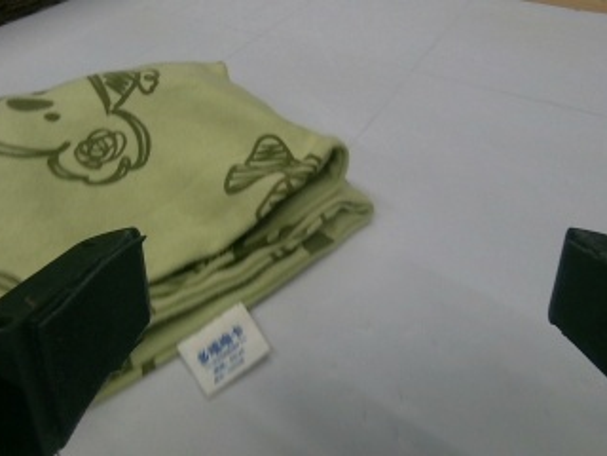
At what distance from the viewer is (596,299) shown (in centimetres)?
7.6

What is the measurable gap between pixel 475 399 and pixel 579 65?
0.792 feet

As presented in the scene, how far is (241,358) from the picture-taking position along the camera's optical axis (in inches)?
5.50

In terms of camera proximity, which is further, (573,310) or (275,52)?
(275,52)

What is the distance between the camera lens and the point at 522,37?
288 millimetres

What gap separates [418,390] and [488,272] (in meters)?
0.057

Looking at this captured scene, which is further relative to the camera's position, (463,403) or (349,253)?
(349,253)

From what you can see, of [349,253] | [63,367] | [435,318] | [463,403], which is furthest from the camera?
[349,253]

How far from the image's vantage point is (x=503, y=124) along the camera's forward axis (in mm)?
222

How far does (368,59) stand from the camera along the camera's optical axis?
27.6 cm

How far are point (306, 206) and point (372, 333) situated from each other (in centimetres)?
5.8

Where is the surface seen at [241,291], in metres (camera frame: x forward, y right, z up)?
(0.153, -0.023, -0.023)

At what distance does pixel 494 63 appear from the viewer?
26.6cm

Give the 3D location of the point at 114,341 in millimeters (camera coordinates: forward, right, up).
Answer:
(76, -34, -21)

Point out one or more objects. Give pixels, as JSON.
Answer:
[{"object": "cloth", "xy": [103, 190]}]

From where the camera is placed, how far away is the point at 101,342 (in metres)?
0.072

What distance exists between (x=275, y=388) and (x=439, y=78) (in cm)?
21.3

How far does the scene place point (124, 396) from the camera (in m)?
0.134
